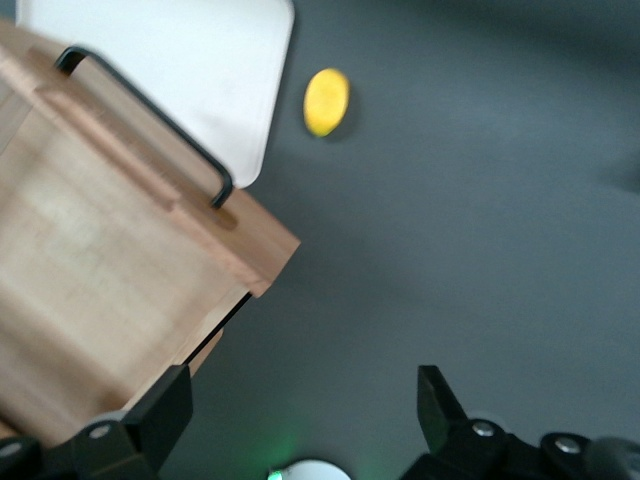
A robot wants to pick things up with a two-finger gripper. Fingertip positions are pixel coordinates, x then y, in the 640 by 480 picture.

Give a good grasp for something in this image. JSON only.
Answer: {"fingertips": [[300, 98], [353, 110]]}

